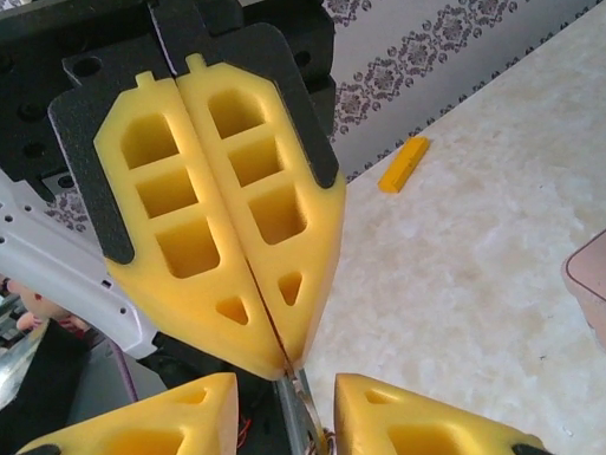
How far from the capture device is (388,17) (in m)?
0.650

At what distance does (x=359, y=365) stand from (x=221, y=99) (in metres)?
0.401

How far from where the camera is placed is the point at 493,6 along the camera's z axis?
2.213 ft

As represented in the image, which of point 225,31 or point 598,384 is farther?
point 598,384

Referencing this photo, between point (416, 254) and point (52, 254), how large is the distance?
0.359 meters

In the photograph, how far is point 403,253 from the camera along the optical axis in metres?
0.528

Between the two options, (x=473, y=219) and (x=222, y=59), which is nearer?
(x=222, y=59)

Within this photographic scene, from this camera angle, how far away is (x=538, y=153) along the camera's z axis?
51.5 centimetres

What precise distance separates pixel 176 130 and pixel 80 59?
0.094 feet

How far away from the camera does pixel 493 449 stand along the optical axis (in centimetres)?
6.4

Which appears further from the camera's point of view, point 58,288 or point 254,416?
point 254,416

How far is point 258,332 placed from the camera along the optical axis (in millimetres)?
89

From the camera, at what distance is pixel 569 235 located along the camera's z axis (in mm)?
424

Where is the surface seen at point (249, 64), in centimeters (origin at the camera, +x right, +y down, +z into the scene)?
(-1.1, -3.5, 9.8)

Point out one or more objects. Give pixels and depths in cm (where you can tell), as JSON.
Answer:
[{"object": "yellow block", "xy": [404, 162], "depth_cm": 62.3}, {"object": "key", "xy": [298, 390]}]

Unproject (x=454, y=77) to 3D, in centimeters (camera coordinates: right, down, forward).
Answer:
(23.1, -23.0, 71.6)

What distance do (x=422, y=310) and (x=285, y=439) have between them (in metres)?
0.180

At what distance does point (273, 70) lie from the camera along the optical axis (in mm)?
98
